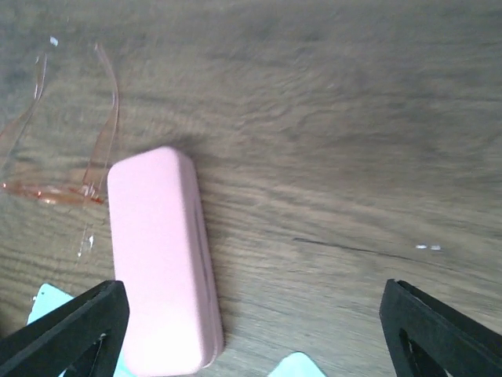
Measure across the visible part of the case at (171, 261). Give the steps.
Real size: about 7.2 cm
Endpoints: (115, 269), (209, 256)
Size in pixels = sqrt((209 - 115)^2 + (269 - 256)^2) = 95 px
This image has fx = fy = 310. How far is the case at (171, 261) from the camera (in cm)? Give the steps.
Distance = focal length * real size / size in pixels = 310 * 7.2 / 95 = 23.5 cm
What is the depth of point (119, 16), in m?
0.314
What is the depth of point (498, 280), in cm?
18.0
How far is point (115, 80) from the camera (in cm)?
30.2
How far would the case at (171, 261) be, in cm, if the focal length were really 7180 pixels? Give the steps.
Distance = focal length * real size / size in pixels = 7180 * 7.2 / 95 = 544.2 cm
